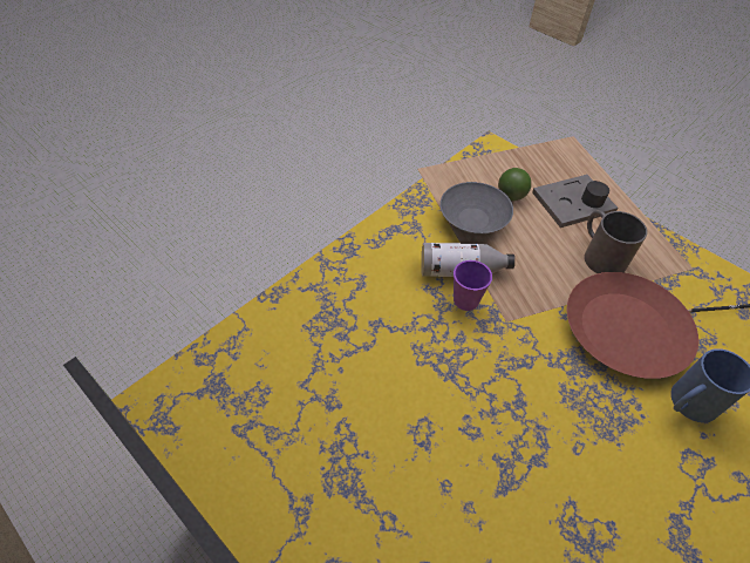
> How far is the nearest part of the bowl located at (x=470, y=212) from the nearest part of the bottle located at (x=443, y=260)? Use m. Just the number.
0.035
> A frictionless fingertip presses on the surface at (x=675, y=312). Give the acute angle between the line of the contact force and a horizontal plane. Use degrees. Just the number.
55
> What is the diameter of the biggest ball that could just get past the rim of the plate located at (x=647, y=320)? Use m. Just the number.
0.227
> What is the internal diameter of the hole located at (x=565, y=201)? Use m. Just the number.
0.028
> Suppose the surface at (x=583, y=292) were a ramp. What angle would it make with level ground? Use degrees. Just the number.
35
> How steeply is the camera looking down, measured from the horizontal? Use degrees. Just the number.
52
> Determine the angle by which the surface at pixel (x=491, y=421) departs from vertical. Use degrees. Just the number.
90
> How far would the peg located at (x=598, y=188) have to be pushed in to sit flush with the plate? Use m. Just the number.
0.035
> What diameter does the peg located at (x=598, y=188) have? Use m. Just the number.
0.049
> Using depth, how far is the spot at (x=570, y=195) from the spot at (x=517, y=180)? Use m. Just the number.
0.140
